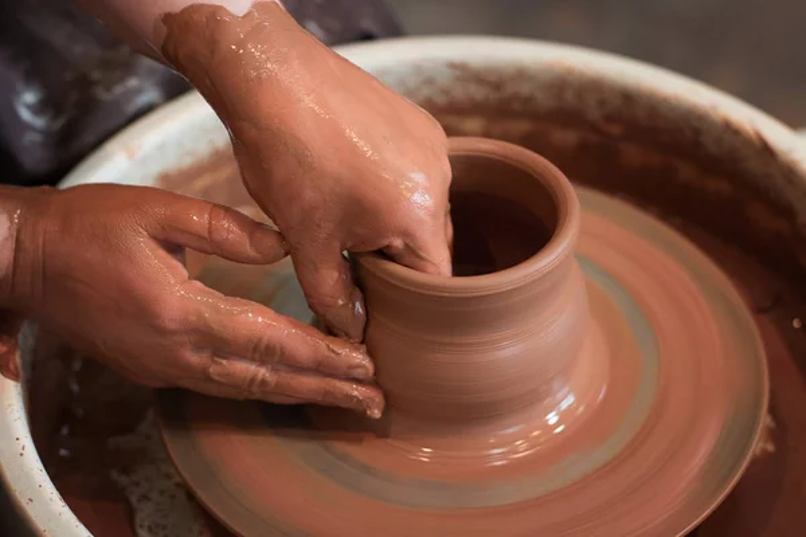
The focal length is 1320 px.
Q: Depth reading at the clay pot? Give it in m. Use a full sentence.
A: The clay pot is at a depth of 0.576m.
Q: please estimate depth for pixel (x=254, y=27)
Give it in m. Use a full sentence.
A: Relative to the camera, pixel (x=254, y=27) sits at a depth of 0.583m.
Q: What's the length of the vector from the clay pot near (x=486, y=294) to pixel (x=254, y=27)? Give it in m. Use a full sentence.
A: In the real scene, the clay pot near (x=486, y=294) and pixel (x=254, y=27) are separated by 0.156m, point to point.
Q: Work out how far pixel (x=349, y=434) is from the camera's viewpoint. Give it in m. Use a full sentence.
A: The estimated depth of pixel (x=349, y=434) from the camera is 0.639m.
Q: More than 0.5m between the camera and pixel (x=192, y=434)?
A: yes
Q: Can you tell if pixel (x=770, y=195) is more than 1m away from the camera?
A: no
